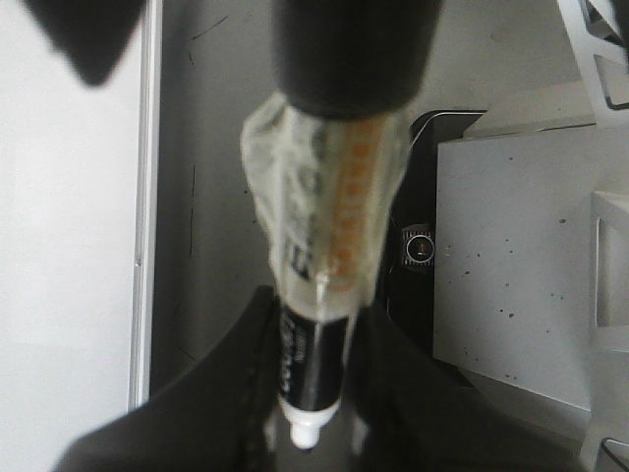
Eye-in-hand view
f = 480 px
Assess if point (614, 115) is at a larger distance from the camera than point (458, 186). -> No.
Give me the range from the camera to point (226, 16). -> Point (226, 16) sits 100.8 cm from the camera.
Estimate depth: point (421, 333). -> In this image, the depth of point (421, 333) is roughly 84.2 cm.
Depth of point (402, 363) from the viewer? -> The estimated depth of point (402, 363) from the camera is 8.0 cm.
